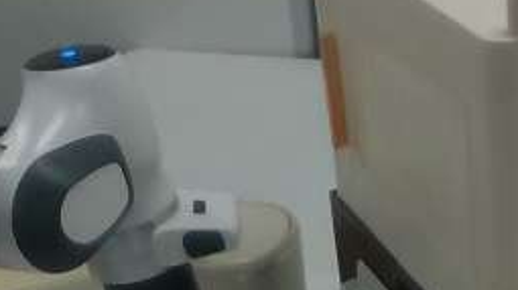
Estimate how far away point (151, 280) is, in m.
0.985
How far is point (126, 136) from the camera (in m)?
0.909
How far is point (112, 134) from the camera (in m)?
0.898
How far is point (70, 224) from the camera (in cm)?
85.5
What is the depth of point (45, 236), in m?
0.848
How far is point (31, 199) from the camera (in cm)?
83.8
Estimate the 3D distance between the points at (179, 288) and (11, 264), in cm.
16.5
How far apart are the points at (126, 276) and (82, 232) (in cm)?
10.4
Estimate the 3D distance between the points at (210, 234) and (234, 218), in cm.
2.6
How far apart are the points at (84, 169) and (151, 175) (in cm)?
9.2
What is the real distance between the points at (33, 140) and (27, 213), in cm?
5.5
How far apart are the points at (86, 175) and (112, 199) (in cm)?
3.3
